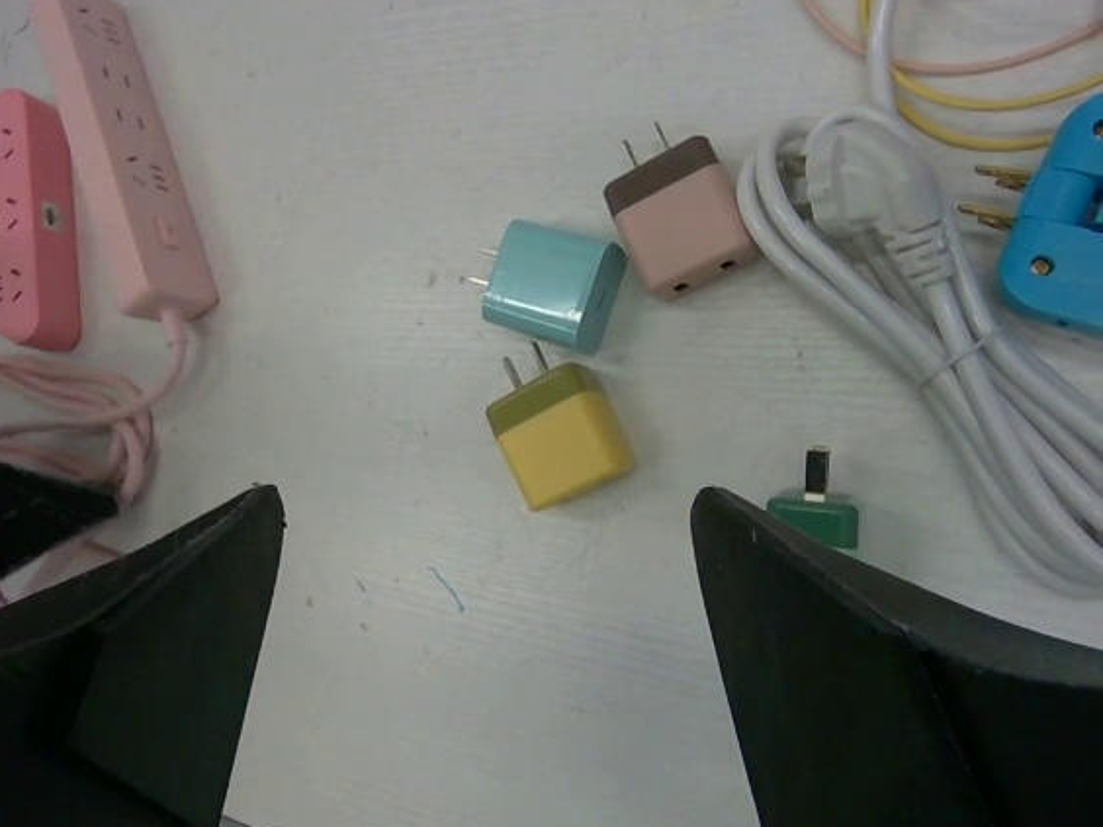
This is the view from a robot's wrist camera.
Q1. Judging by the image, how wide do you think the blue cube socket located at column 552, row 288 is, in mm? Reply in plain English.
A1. 47 mm

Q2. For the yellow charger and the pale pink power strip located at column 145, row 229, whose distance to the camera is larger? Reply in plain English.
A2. The pale pink power strip.

